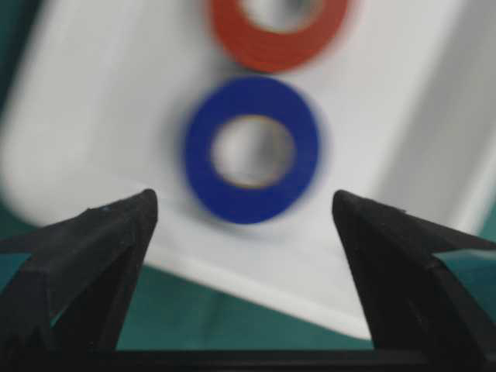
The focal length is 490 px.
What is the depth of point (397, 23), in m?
0.255
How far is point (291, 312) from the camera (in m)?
0.231
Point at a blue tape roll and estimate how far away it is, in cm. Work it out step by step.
Pixel: (257, 94)
Edge pixels: (200, 200), (302, 98)
Apparent size = √((302 - 200)² + (200 - 98)²) = 144 px
Actual size ≈ 7.1 cm
Distance from the camera = focal length × actual size / apparent size = 490 × 7.1 / 144 = 24.2 cm
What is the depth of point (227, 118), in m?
0.243
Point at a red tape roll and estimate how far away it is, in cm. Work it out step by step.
Pixel: (264, 50)
Edge pixels: (216, 36), (334, 36)
Apparent size = 334 - 216 = 118 px
Actual size ≈ 5.7 cm
Distance from the camera = focal length × actual size / apparent size = 490 × 5.7 / 118 = 23.7 cm
